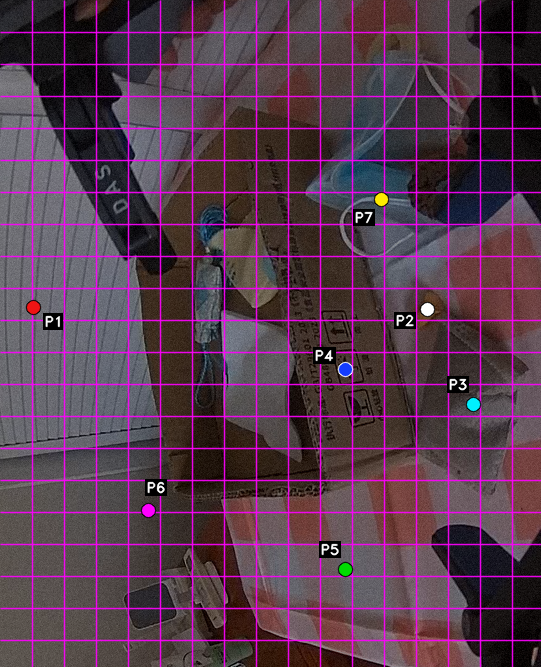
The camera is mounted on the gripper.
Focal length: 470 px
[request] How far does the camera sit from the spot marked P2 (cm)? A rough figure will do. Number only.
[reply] 26
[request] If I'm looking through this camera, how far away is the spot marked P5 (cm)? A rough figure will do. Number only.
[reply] 33
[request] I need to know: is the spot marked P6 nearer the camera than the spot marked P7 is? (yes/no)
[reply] no
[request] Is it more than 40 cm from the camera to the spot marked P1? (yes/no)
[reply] yes
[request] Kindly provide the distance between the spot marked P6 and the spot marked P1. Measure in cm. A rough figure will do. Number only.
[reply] 55
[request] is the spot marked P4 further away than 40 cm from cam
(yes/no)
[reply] no
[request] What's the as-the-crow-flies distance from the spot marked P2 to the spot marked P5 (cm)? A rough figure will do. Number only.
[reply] 22
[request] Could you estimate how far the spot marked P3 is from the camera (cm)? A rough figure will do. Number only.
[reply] 22
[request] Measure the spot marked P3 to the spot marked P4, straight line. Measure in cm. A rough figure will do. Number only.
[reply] 7
